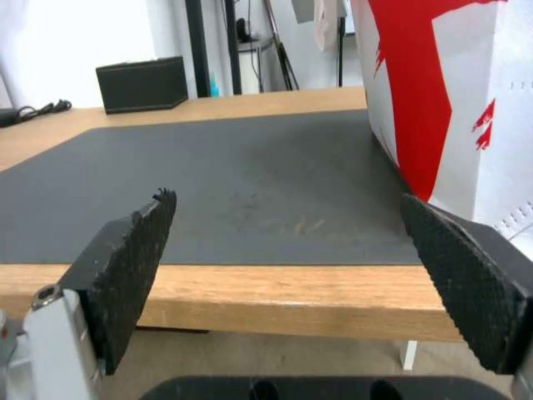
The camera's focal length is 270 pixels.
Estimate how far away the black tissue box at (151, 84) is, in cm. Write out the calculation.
Actual size ~ 23.0 cm
Edges: (100, 91), (185, 81)
Size in pixels = sqrt((185 - 100)**2 + (91 - 81)**2) = 86 px
Depth = focal length * actual size / size in pixels = 270 * 23.0 / 86 = 72.2 cm
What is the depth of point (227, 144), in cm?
45.8
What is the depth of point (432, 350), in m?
1.029
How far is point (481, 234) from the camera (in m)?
0.088
